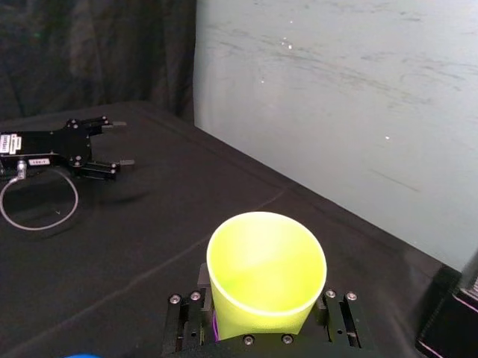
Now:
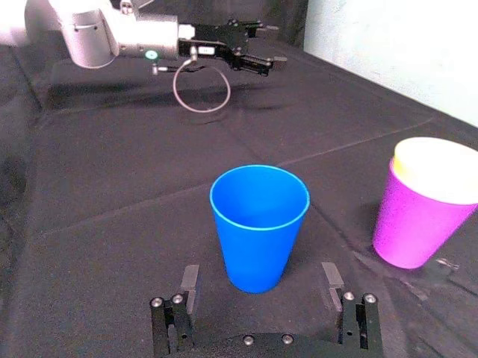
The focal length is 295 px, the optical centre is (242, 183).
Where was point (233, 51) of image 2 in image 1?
[71, 161]
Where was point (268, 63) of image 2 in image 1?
[113, 169]
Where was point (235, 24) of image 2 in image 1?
[75, 125]
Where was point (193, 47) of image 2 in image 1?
[20, 161]
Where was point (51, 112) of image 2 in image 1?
out of view
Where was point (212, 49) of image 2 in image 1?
[46, 160]
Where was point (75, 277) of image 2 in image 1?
out of view
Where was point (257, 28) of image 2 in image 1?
[102, 126]
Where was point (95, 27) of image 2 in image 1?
out of view
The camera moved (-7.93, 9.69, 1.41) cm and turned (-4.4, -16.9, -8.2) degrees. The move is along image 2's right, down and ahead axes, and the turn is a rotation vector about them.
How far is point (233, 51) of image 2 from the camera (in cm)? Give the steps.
Same point in image 1: (71, 161)
Lens distortion: small
Without the rotation = (71, 161) rotated by (4.4, 16.9, 8.2) degrees = (177, 126)
Parallax in y = 126 - 51 = 75 px
Pixels from centre = 126 - 183 = -57 px
Depth = (focal length · move down - pixels from centre · move ahead) / parallax = (295 · 9.69 - (-57) · 1.41) / 75 = (2858.55 - (-80.37)) / 75 = 2938.92 / 75 = 39.2 cm
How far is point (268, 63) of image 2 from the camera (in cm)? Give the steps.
Same point in image 1: (113, 169)
Lens distortion: small
Without the rotation = (113, 169) rotated by (4.4, 16.9, 8.2) degrees = (211, 137)
Parallax in y = 137 - 63 = 74 px
Pixels from centre = 137 - 183 = -46 px
Depth = (focal length · move down - pixels from centre · move ahead) / parallax = (295 · 9.69 - (-46) · 1.41) / 74 = (2858.55 - (-64.86)) / 74 = 2923.41 / 74 = 39.5 cm
